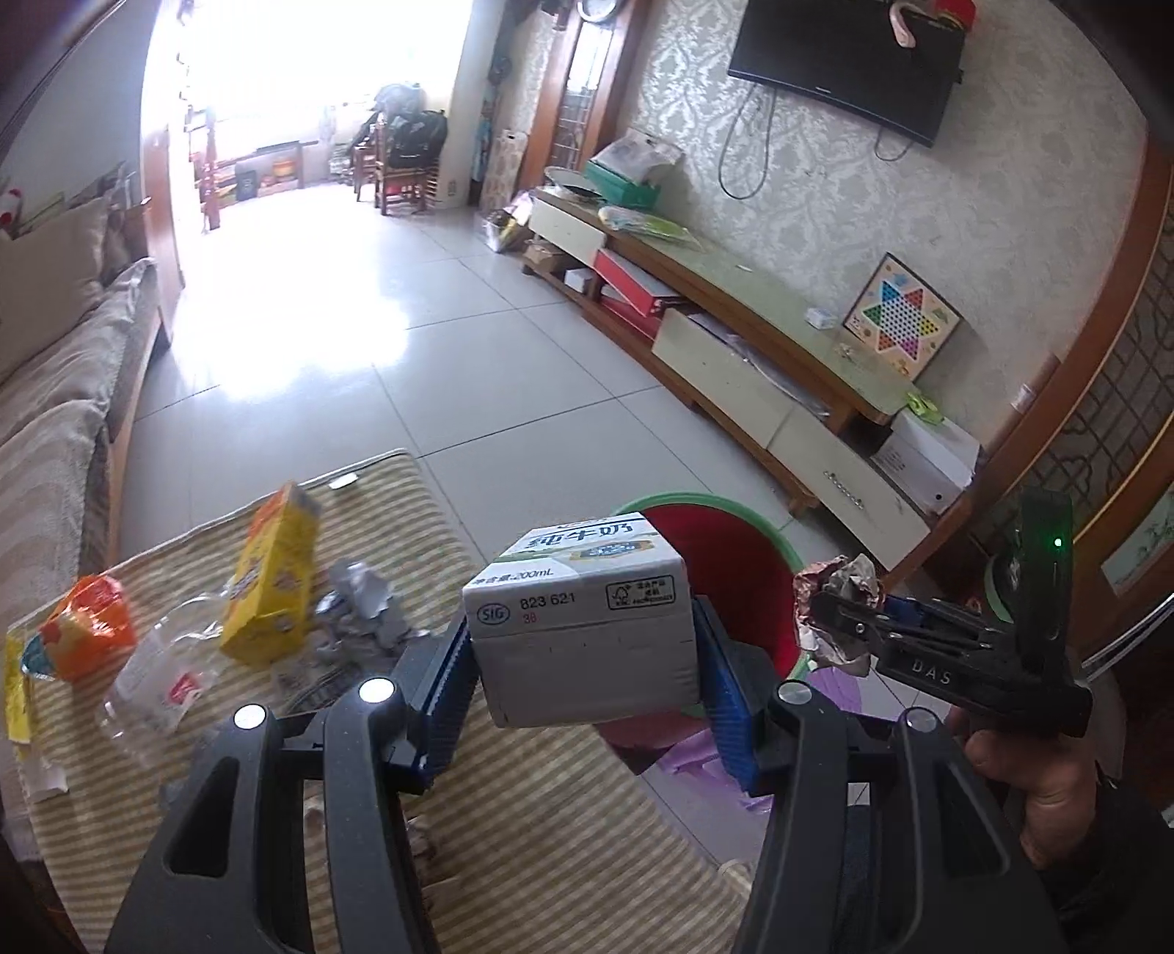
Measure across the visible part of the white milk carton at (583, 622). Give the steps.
Physical span ≈ 4.8 cm
Endpoints: (471, 642), (691, 604)
Span in the image = √((691 − 471)² + (642 − 604)²) = 223 px
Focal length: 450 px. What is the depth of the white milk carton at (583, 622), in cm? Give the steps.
Distance = focal length × physical span ÷ span in the image = 450 × 4.8 ÷ 223 = 9.7 cm
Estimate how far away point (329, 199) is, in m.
2.43
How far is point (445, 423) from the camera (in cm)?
109.9
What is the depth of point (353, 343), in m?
1.26
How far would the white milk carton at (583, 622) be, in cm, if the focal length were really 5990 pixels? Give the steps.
Distance = focal length × physical span ÷ span in the image = 5990 × 4.8 ÷ 223 = 128.9 cm
